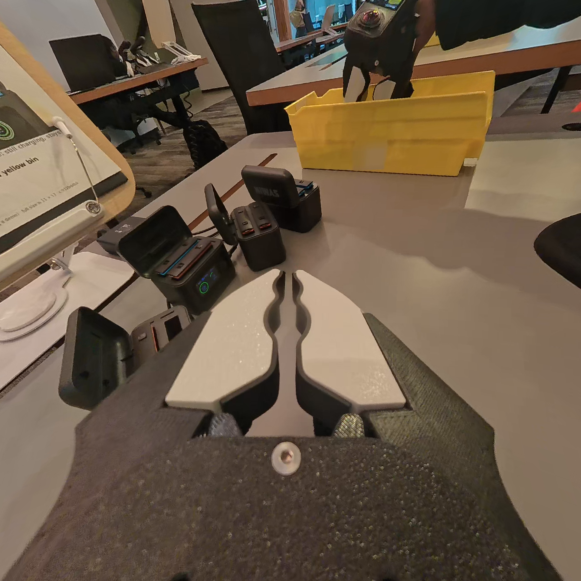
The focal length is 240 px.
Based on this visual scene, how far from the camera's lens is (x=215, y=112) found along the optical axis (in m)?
4.683

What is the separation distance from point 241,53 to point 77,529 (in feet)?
4.847

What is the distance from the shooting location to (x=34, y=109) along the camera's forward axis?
0.231m

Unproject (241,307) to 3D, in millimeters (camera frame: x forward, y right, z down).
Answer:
(96, -19, 7)

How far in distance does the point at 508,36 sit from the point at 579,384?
71.7 cm

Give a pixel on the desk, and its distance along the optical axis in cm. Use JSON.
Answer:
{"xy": [408, 283], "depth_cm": 24.5}

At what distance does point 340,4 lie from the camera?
4441mm

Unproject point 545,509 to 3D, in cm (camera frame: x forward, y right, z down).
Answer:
(12.8, 13.4, 11.5)

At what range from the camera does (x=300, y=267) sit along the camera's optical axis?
288mm

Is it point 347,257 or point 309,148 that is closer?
point 347,257

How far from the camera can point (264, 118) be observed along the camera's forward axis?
101.4 cm

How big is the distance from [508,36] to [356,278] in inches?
26.48

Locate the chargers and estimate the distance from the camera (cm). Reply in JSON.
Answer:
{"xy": [192, 267], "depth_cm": 24.4}

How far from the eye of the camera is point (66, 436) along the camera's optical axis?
20.0 centimetres

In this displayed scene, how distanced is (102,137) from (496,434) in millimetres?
441

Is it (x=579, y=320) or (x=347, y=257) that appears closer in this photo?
(x=579, y=320)

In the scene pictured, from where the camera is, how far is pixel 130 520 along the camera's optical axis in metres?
0.041

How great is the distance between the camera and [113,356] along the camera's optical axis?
18.4cm

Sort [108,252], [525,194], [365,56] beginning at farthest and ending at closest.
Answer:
[108,252] → [525,194] → [365,56]
